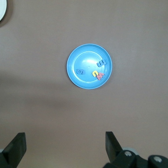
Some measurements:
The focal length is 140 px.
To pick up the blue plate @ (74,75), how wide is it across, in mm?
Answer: 201 millimetres
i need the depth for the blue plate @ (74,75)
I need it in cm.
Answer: 61.2 centimetres
